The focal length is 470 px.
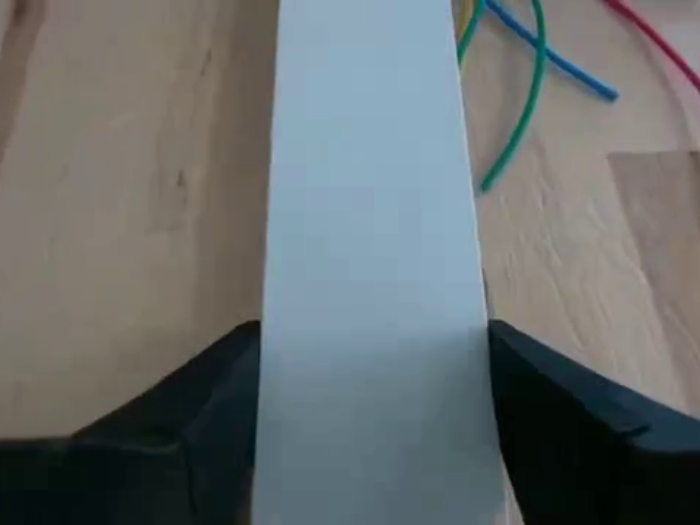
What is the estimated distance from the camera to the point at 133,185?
0.137m

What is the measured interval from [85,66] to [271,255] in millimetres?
104

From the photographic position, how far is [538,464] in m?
0.080

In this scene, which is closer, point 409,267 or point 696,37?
point 409,267

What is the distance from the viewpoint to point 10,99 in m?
0.143

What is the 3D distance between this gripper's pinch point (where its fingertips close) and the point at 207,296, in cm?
4.9

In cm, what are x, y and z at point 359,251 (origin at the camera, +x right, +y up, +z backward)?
(0.2, 0.2, -10.5)

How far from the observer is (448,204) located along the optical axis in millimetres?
110

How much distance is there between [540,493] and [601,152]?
11.6cm

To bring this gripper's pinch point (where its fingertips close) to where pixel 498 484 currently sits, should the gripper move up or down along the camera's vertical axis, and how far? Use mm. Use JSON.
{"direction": "down", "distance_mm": 24}

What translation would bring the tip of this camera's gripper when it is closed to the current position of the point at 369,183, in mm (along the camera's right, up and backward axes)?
(-1, 37, -1)

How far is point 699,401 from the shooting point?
0.130 meters

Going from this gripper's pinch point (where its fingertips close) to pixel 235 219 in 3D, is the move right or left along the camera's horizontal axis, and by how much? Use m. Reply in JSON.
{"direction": "left", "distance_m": 0.039}

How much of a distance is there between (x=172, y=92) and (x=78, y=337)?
0.080 metres

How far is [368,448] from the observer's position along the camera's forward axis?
92mm

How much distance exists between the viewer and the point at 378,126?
11.6cm

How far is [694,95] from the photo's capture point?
165mm

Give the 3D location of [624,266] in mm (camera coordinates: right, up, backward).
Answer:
(81, -1, -143)

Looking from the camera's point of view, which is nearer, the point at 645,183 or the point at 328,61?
the point at 328,61

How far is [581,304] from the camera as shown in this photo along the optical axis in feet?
0.452

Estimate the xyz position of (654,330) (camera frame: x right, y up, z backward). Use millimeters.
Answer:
(86, -19, -137)

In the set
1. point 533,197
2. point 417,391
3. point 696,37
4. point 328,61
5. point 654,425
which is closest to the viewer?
point 654,425

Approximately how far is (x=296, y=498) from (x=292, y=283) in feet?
0.138

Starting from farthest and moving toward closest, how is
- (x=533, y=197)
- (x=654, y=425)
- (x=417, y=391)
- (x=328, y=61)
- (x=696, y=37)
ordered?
(x=696, y=37) → (x=533, y=197) → (x=328, y=61) → (x=417, y=391) → (x=654, y=425)

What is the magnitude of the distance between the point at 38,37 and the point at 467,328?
0.538ft

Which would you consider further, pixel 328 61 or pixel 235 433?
pixel 328 61

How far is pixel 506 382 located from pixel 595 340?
59 mm
